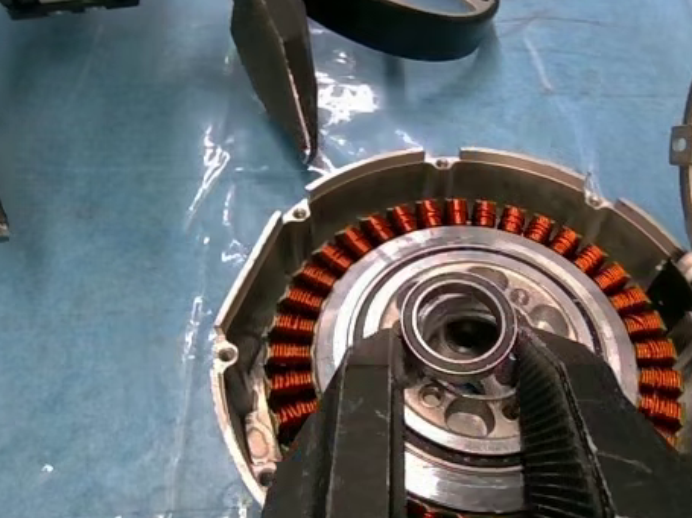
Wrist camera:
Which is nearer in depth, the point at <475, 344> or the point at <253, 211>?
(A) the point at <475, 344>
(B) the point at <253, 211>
(A)
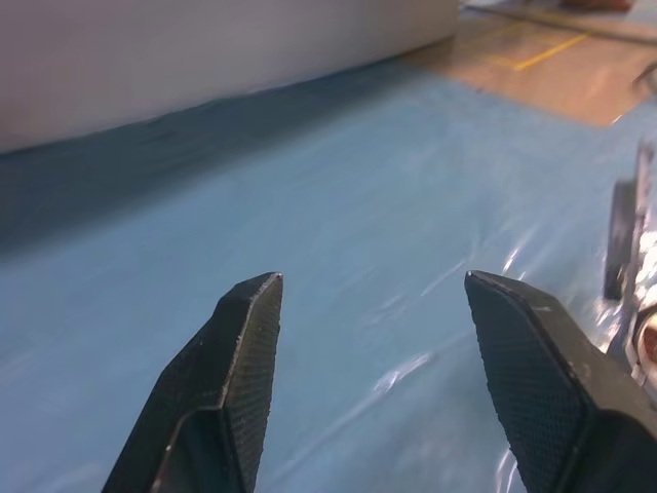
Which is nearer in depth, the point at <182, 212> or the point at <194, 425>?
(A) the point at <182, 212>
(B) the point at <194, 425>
(B)
